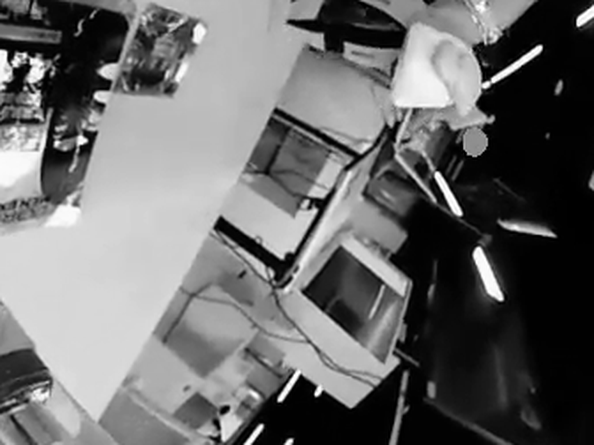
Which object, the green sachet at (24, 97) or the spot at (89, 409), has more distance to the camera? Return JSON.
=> {"estimate": "spot at (89, 409)"}
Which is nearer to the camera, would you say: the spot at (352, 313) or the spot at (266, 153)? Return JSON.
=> {"estimate": "spot at (352, 313)"}
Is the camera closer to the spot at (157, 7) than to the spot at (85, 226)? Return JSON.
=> {"estimate": true}
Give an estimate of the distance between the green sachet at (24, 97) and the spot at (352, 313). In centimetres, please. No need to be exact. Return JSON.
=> {"estimate_cm": 66}
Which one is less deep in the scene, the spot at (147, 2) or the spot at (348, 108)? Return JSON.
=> {"estimate": "spot at (147, 2)"}
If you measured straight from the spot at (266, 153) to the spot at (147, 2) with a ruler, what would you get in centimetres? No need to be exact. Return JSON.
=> {"estimate_cm": 247}
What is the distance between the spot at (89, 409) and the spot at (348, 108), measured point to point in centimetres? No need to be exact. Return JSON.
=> {"estimate_cm": 151}
